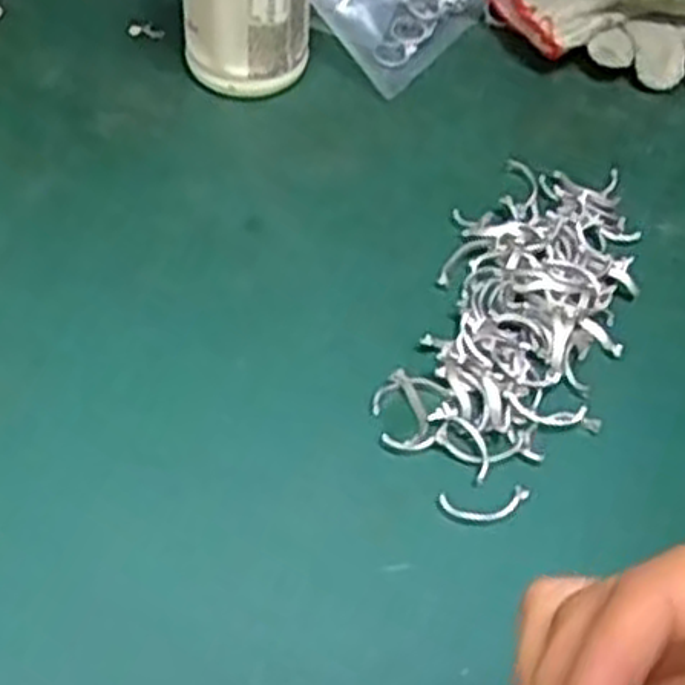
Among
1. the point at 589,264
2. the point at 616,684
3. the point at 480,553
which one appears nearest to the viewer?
the point at 616,684

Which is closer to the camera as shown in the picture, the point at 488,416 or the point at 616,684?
the point at 616,684

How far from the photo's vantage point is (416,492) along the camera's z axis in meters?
0.435

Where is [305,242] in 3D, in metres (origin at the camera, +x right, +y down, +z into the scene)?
(-0.018, -0.049, 0.522)

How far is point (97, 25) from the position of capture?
1.987ft

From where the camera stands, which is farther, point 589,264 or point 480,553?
point 589,264

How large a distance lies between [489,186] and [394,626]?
0.789ft

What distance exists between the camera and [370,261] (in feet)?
1.682

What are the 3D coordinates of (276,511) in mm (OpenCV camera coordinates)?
(-26, 65, 425)

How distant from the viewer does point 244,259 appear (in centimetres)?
51.5

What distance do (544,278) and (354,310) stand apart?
0.292 ft

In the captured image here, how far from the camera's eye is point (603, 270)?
506 millimetres

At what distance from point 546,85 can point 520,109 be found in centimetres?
2.7

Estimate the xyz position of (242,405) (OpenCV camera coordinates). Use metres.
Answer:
(-0.042, 0.026, 0.455)

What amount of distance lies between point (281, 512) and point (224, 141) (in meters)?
0.222

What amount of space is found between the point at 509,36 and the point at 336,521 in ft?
1.090

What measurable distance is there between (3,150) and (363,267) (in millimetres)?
194

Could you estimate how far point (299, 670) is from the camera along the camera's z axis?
388 mm

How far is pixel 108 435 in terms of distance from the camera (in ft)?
1.445

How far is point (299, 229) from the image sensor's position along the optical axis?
52.7 centimetres

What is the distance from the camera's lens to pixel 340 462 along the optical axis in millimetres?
441

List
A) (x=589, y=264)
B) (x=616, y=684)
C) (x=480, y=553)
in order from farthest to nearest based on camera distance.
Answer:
(x=589, y=264) > (x=480, y=553) > (x=616, y=684)
